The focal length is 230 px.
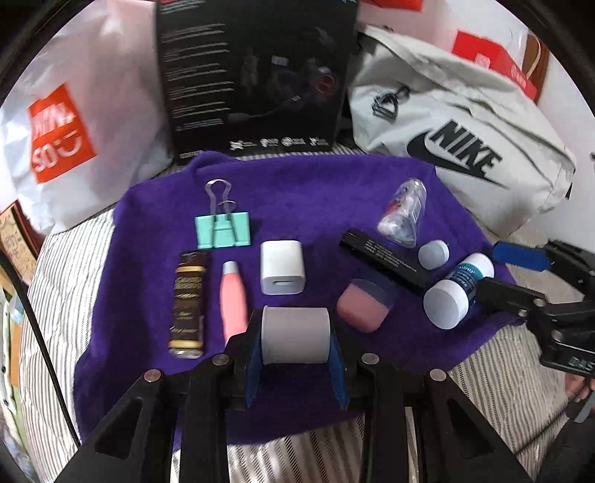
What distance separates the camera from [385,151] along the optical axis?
259 millimetres

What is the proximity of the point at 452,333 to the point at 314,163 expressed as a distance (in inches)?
7.75

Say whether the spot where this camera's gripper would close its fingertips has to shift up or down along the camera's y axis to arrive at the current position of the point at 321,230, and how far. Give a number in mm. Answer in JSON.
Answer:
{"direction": "up", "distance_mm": 59}

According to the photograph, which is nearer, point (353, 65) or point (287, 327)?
point (287, 327)

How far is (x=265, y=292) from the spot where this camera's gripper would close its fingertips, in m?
0.032

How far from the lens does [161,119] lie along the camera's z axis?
194mm

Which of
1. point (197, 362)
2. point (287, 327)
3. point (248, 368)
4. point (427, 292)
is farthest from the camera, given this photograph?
point (427, 292)

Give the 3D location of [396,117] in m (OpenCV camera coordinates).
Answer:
(0.125, -0.171, 0.220)

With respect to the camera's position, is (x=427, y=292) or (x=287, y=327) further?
(x=427, y=292)

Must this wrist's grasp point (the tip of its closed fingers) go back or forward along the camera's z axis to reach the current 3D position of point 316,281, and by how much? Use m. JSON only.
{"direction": "forward", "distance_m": 0.036}

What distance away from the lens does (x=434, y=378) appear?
0.062m

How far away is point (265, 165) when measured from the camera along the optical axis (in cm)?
19.7

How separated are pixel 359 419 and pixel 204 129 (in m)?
0.307

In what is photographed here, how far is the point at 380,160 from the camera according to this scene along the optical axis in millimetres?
221

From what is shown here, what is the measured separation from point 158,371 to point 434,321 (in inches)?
6.99

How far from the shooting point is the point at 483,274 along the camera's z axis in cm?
14.0

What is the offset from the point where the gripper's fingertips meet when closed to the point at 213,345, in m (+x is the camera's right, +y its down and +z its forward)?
(-0.052, 0.022, 0.003)

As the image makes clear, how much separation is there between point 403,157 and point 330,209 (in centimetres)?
11.9

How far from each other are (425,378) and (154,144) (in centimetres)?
30.8

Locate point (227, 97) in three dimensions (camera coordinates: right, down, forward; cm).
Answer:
(-7.2, -17.2, 19.2)

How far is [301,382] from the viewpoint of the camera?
12.5 centimetres

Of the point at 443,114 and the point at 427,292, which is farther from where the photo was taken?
the point at 443,114

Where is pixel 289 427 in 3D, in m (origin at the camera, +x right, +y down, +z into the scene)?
(-0.003, 0.100, 0.108)

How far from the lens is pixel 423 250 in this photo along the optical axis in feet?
0.576

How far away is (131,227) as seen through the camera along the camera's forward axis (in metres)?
0.156

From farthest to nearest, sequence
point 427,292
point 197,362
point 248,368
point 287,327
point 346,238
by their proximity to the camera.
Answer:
point 346,238 → point 427,292 → point 197,362 → point 287,327 → point 248,368

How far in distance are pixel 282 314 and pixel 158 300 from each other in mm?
102
